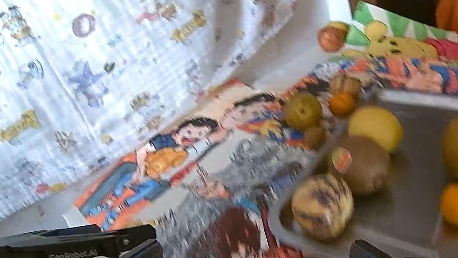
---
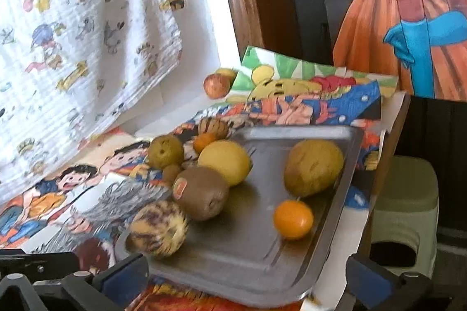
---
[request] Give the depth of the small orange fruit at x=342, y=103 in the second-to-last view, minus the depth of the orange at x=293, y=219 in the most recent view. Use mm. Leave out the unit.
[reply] 124
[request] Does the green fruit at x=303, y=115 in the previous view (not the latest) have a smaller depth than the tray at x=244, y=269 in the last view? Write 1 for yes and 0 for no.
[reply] 0
